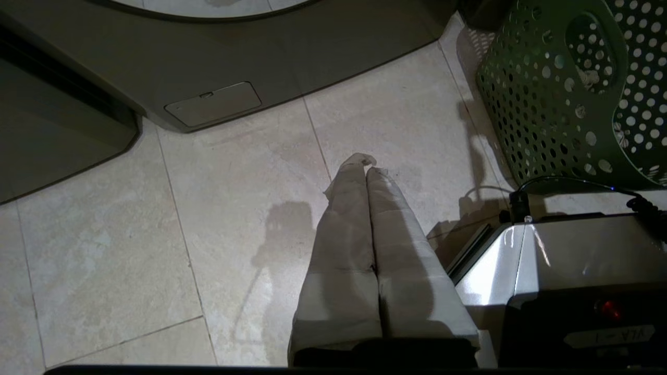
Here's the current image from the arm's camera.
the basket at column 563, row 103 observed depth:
48.1 centimeters.
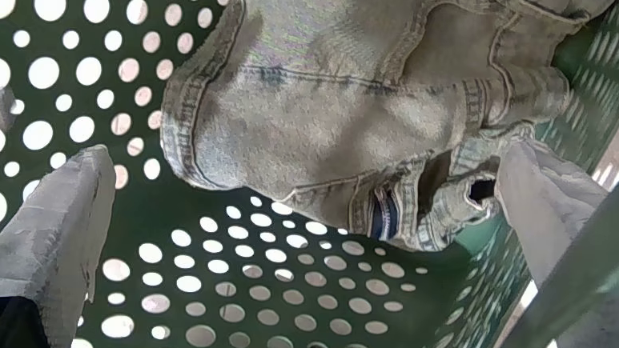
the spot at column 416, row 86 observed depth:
34.5 centimeters.
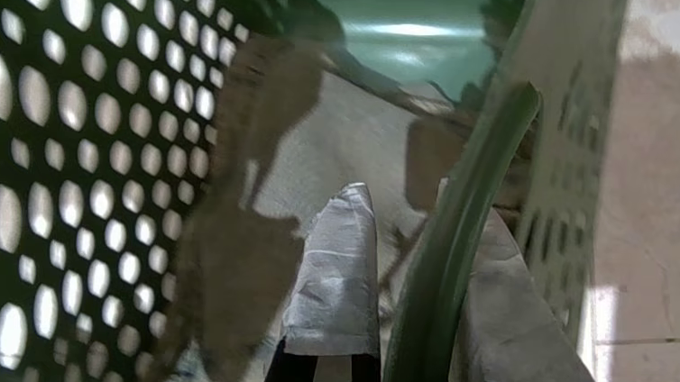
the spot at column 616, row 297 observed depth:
46.1 centimeters.
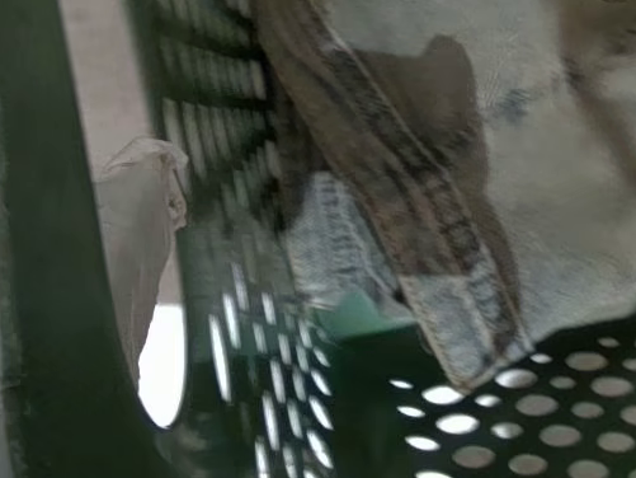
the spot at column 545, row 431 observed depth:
30.5 centimeters.
